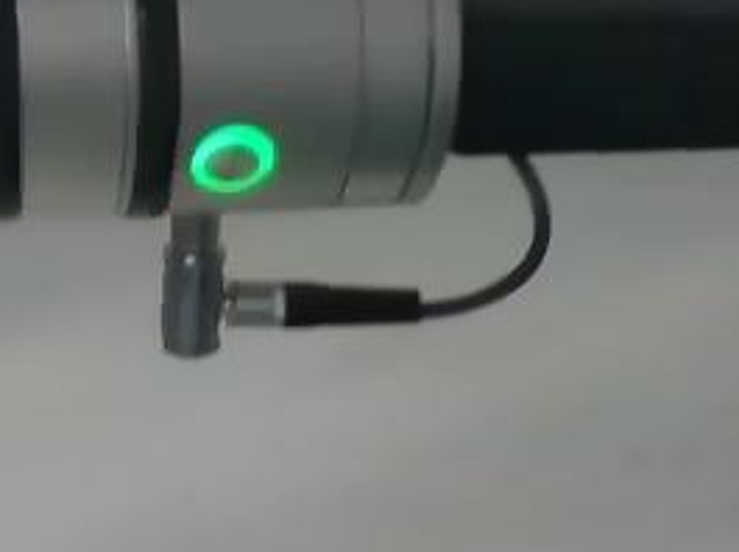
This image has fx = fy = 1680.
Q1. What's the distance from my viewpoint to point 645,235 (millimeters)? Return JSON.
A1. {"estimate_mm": 470}

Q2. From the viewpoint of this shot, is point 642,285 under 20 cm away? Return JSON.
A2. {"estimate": false}

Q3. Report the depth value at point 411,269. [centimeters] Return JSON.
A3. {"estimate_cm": 48.6}

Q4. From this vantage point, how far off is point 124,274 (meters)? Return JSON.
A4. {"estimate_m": 0.519}

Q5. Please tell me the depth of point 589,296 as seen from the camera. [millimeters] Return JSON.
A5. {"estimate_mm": 458}

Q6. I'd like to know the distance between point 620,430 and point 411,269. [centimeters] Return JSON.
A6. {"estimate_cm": 9.1}

